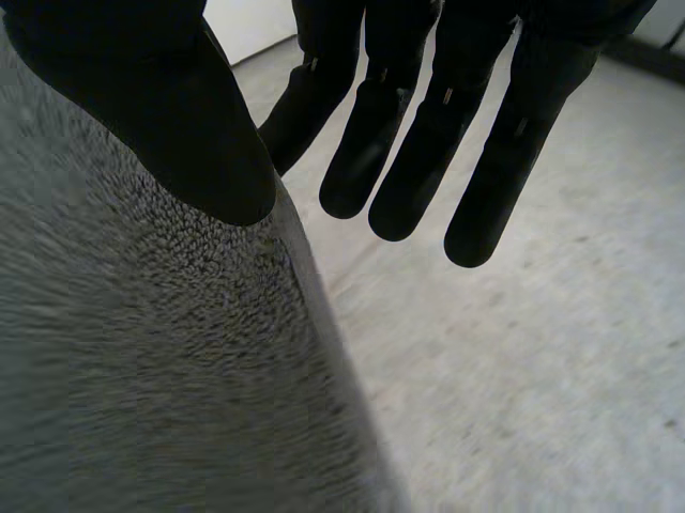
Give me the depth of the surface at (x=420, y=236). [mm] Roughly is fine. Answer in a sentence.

I'd estimate 725 millimeters.

